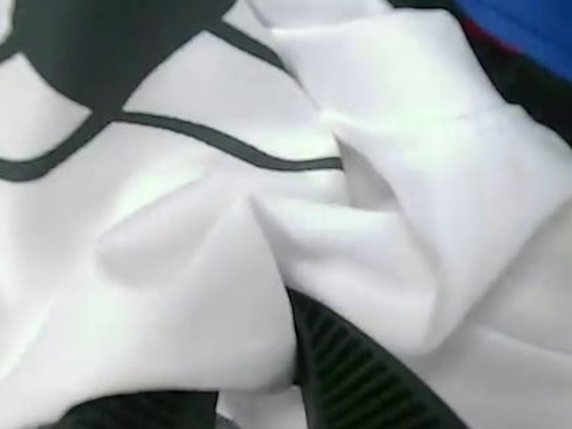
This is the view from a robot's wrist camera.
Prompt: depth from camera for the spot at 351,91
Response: 119 millimeters

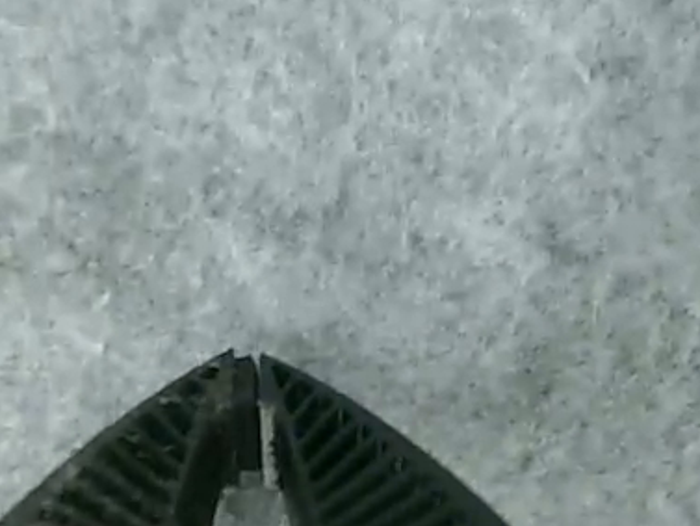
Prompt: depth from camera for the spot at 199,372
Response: 118 millimeters

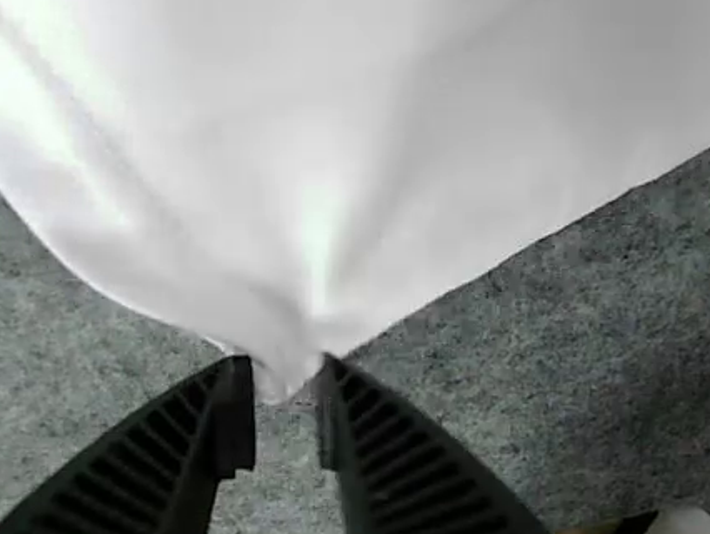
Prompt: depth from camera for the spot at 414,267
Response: 157 millimeters

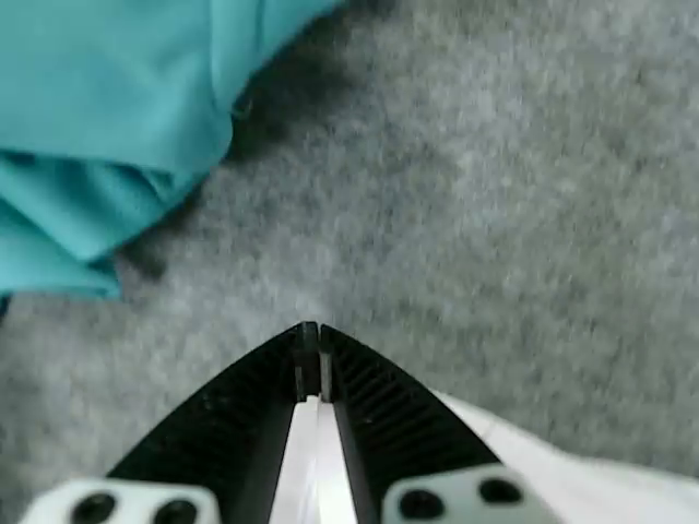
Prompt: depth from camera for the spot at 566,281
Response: 142 millimeters

